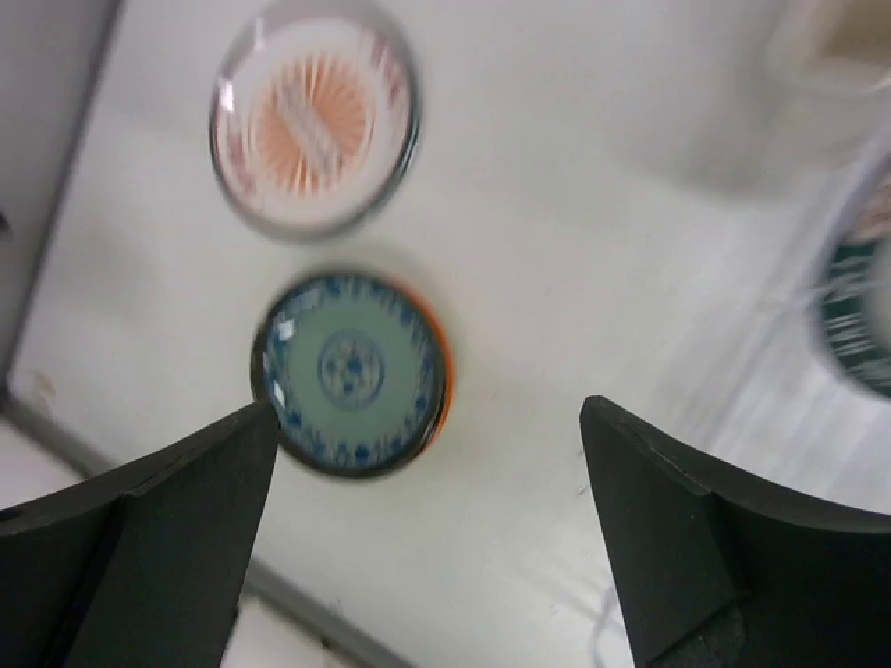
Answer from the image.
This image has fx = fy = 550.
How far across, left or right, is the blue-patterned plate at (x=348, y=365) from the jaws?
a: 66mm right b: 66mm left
b
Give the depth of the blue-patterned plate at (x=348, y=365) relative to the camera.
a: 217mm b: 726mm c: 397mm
c
